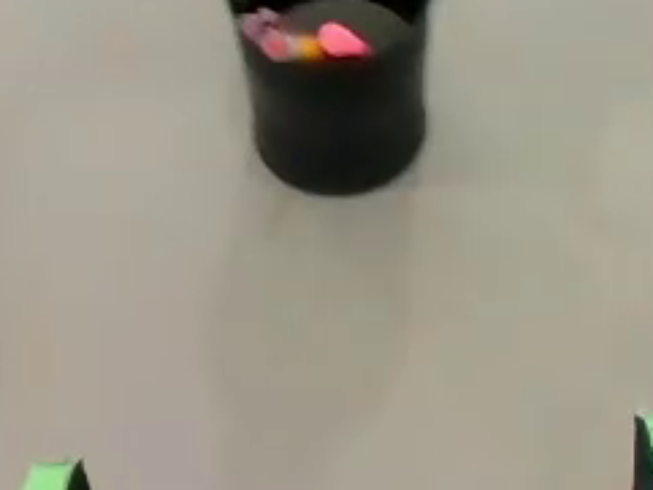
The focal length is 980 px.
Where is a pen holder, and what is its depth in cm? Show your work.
Location: (337, 123)
Edges: (242, 52), (424, 52)
Apparent size = 424 - 242 = 182 px
Physical size ≈ 7.0 cm
Distance = focal length · physical size / apparent size = 980 · 7.0 / 182 = 37.7 cm
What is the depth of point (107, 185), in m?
0.451
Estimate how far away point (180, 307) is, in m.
0.419
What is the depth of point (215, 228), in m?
0.438
